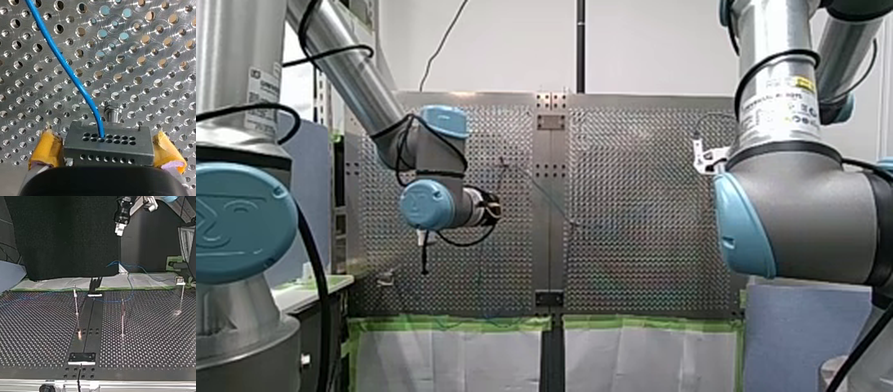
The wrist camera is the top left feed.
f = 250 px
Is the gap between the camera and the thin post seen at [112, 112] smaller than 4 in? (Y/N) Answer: N
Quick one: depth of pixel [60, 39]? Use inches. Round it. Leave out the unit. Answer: 9
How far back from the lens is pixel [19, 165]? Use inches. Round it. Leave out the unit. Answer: 12
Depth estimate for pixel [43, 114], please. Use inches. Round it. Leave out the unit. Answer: 11
